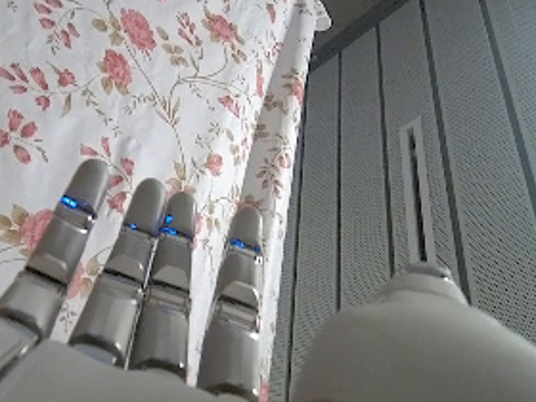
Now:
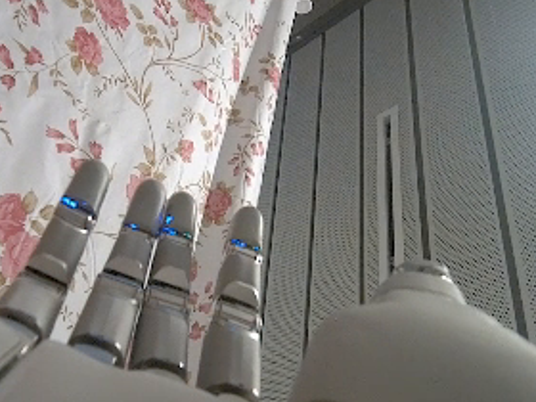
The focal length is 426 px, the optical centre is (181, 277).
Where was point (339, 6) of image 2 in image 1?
[356, 24]
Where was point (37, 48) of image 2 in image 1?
[69, 70]
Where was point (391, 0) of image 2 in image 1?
[407, 16]
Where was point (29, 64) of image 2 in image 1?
[62, 85]
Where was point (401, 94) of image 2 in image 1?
[423, 106]
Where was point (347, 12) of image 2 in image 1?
[364, 29]
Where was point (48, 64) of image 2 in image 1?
[80, 85]
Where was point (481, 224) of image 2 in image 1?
[518, 231]
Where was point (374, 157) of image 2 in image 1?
[399, 170]
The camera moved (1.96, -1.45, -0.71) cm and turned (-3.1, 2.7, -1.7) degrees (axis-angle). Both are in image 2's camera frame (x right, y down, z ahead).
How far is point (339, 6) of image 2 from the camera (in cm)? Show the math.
In image 1: (356, 24)
Lens distortion: small, but non-square pixels can throw off triangulation
Depth ≈ 206.4 cm
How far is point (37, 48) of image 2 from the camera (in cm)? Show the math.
In image 1: (69, 70)
Lens distortion: small, but non-square pixels can throw off triangulation
Depth ≈ 53.8 cm
